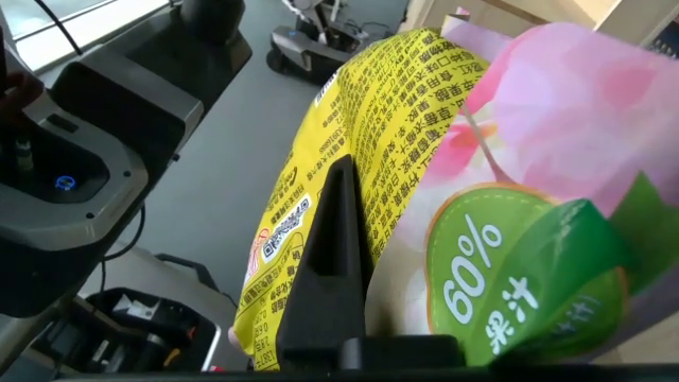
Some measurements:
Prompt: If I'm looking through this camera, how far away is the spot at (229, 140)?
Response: 1612 millimetres

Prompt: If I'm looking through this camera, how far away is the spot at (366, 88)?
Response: 114 millimetres

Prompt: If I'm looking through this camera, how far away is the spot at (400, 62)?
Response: 109 millimetres

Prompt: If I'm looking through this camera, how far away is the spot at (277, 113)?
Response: 1833 millimetres

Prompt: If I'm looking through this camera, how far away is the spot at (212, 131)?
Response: 1620 millimetres

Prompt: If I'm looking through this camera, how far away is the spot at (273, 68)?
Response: 2058 millimetres

